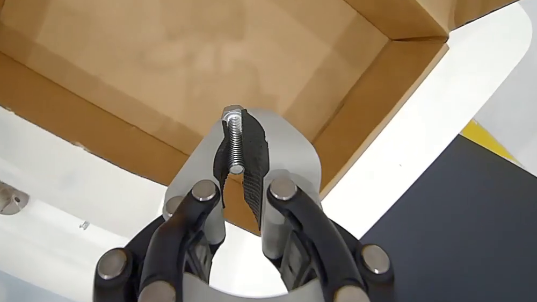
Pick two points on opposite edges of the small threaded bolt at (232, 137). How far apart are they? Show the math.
Real span ~ 3.3 cm
Edge pixels: (231, 106), (234, 174)
Span in pixels = sqrt((234 - 231)**2 + (174 - 106)**2) = 68 px
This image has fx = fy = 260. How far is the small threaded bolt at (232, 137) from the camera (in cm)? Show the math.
Distance = focal length * real span / span in pixels = 260 * 3.3 / 68 = 12.6 cm
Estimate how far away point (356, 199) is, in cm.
29.8
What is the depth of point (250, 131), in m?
0.119
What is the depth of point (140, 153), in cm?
22.2
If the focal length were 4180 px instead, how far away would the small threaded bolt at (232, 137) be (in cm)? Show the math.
Distance = focal length * real span / span in pixels = 4180 * 3.3 / 68 = 202.9 cm
